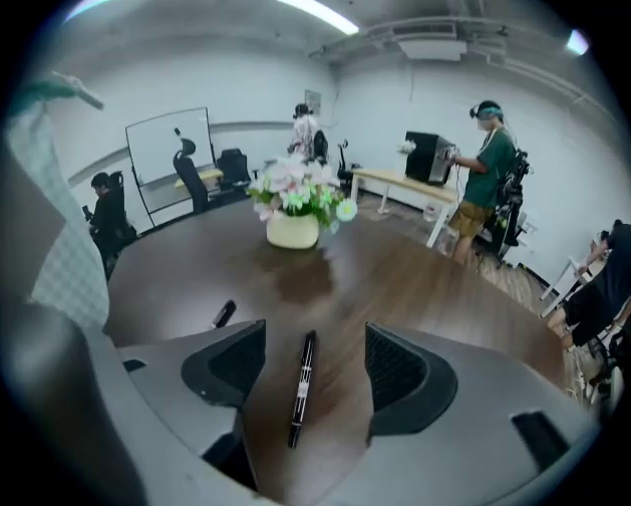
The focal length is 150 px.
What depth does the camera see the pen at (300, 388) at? From where the picture was taken, the pen at (300, 388) is about 0.14 m away.
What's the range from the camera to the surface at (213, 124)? The depth of the surface at (213, 124) is 1.71 m.
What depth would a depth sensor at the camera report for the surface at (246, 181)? The surface at (246, 181) lies at roughly 2.42 m from the camera.
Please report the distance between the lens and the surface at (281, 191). The estimated depth of the surface at (281, 191) from the camera is 0.25 m.
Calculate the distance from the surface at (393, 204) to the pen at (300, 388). The Euclidean distance from the surface at (393, 204) to the pen at (300, 388) measures 3.20 m.
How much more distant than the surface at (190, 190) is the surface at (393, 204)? Relative to the surface at (190, 190), the surface at (393, 204) is further back by 1.54 m.
